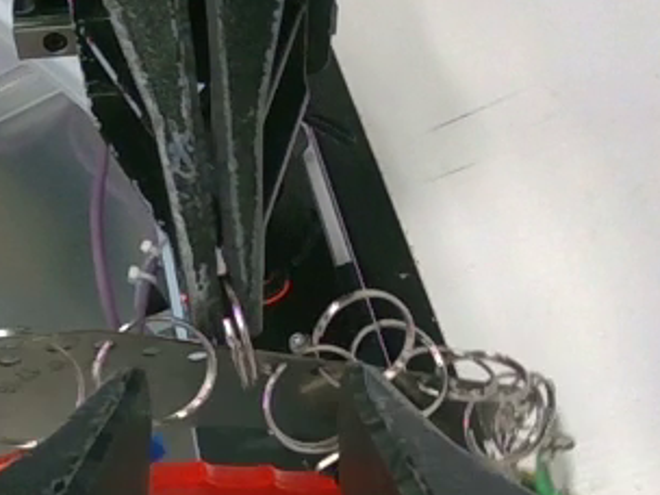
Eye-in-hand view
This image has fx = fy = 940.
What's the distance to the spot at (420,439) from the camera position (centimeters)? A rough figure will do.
11 centimeters
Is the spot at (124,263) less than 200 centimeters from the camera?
Yes
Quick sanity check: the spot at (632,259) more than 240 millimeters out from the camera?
Yes
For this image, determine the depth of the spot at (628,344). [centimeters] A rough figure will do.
52 centimeters
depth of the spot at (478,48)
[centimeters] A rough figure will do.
67 centimeters
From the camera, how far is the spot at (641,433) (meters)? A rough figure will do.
0.49 meters
